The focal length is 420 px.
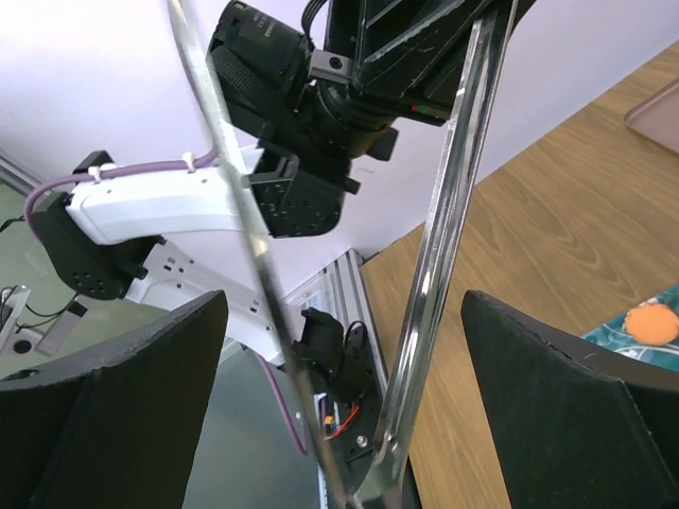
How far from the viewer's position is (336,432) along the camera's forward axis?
1.821 ft

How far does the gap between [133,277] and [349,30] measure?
340mm

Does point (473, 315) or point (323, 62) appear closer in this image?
point (473, 315)

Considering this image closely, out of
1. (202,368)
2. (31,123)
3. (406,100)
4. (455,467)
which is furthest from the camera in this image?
(31,123)

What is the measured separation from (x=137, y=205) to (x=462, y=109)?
297mm

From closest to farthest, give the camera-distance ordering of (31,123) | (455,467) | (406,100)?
(406,100)
(455,467)
(31,123)

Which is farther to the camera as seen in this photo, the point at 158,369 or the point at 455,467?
the point at 455,467

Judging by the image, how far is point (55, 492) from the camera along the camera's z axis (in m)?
0.067

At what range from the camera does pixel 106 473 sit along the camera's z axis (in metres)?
0.080

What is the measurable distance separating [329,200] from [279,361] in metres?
0.274

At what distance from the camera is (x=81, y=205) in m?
0.355

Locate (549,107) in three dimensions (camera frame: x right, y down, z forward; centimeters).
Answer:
(33.5, -24.5, 67.4)

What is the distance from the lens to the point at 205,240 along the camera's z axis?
76.5 centimetres

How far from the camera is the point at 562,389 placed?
87mm

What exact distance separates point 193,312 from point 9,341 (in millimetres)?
496

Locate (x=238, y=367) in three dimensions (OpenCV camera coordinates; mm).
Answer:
(-198, 206, 773)

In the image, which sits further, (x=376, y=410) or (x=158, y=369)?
(x=376, y=410)

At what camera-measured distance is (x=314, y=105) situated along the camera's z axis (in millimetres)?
249

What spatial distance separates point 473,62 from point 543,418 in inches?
4.25

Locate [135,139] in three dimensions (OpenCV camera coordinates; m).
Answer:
(-0.332, -0.187, 0.654)

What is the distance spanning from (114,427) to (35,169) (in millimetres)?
767

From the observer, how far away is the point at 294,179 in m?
0.290

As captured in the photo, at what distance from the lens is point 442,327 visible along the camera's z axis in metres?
0.565
